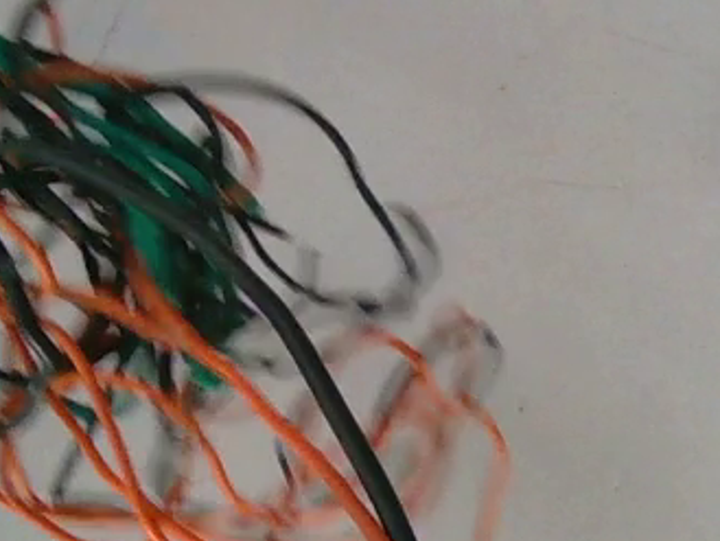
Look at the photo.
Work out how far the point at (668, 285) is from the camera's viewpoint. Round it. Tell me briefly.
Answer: Depth: 8 inches.
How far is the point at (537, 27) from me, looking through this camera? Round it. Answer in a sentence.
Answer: That's 11 inches.
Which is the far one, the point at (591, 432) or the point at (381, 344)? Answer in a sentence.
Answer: My answer is the point at (381, 344).
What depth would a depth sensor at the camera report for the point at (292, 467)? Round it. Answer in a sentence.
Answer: Its depth is about 11 inches.
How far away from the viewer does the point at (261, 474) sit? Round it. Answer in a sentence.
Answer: It's 11 inches away.
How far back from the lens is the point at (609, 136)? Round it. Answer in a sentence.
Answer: The point at (609, 136) sits about 9 inches away.
